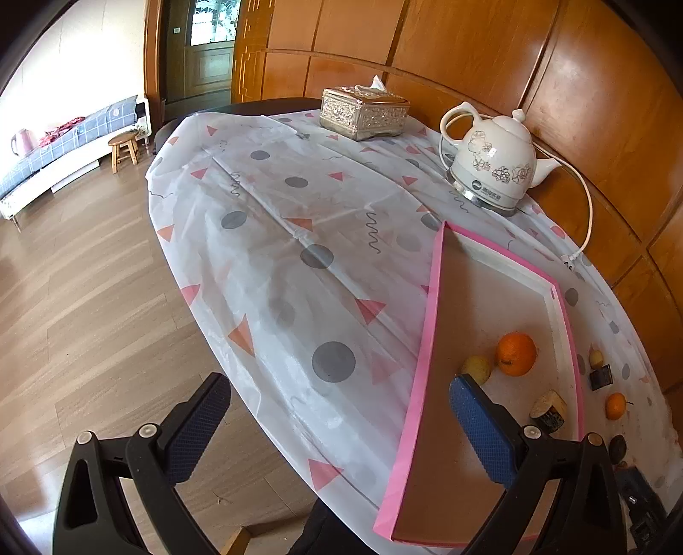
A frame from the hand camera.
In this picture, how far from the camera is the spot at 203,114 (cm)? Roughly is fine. 36cm, roughly.
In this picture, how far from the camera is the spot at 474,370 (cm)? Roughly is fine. 17cm, roughly.
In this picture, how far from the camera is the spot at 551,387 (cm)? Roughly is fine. 20cm, roughly.
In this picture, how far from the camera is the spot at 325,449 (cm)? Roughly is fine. 16cm, roughly.
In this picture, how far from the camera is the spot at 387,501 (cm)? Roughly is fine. 12cm, roughly.
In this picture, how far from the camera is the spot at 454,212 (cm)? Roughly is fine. 33cm, roughly.
